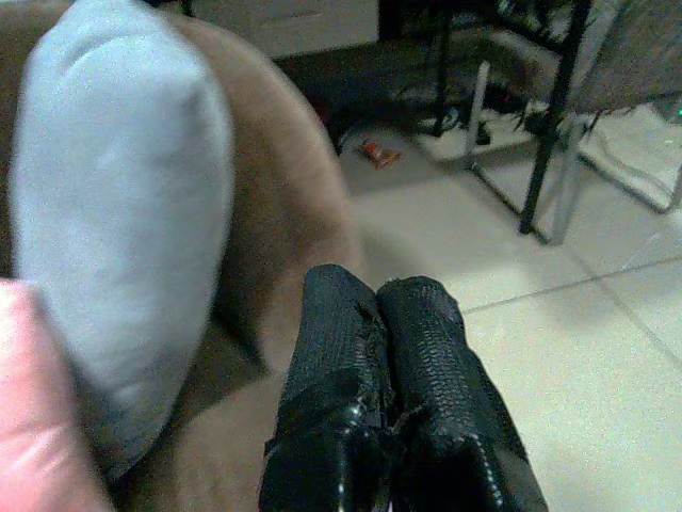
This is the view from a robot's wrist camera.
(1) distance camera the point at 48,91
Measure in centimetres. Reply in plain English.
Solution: The z-distance from the camera to the point at 48,91 is 29.5 cm.
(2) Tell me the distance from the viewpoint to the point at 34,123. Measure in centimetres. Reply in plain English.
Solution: Along the camera's viewing axis, the point at 34,123 is 31.2 cm out.
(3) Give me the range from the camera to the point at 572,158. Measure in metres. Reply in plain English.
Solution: Measured from the camera, the point at 572,158 is 1.058 m away.
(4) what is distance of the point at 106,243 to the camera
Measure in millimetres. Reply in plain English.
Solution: The point at 106,243 is at a depth of 305 mm.
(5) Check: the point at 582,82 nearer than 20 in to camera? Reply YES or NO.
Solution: NO
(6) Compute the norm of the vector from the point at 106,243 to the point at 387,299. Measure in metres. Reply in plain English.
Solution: The straight-line distance between the point at 106,243 and the point at 387,299 is 0.285 m.
